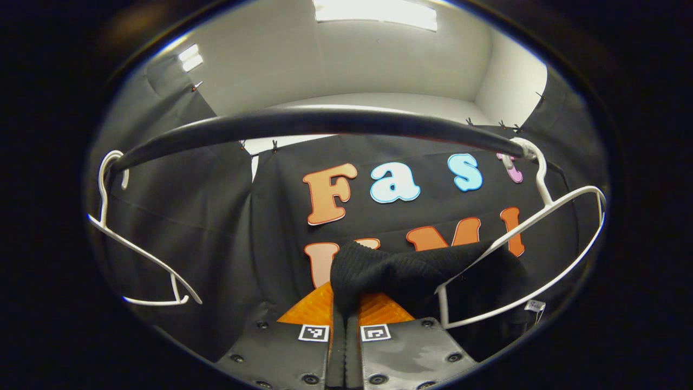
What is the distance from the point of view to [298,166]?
3.134ft

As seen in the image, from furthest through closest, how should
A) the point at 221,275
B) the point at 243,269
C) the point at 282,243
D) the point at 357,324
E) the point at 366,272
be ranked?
the point at 282,243, the point at 243,269, the point at 221,275, the point at 366,272, the point at 357,324

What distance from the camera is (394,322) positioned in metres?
0.069

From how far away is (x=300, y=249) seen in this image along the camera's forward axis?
776mm

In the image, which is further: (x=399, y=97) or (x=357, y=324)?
(x=399, y=97)

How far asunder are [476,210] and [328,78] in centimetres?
187.3

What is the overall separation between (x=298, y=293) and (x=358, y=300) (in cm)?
81.9

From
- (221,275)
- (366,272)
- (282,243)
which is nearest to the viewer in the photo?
(366,272)

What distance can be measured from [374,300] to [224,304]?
0.761 m

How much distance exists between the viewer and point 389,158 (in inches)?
34.42

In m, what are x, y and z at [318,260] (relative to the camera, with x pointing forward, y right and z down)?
(0.734, -0.122, 0.334)

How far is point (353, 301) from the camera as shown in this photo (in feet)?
0.297

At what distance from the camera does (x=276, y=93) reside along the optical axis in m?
1.532

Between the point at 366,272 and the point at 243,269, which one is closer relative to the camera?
the point at 366,272

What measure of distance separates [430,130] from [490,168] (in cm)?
98.7

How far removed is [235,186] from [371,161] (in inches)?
29.36

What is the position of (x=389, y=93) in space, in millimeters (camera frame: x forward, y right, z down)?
(1634, 506, -1356)

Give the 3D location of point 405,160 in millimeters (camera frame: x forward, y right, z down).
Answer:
(835, 310, -208)

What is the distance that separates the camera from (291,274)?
2.495 feet

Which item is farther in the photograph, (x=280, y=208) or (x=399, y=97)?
(x=399, y=97)

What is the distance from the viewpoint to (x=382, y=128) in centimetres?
8.5

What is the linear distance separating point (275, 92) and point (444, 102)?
2002 millimetres

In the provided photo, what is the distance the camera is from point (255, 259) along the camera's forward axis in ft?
2.425
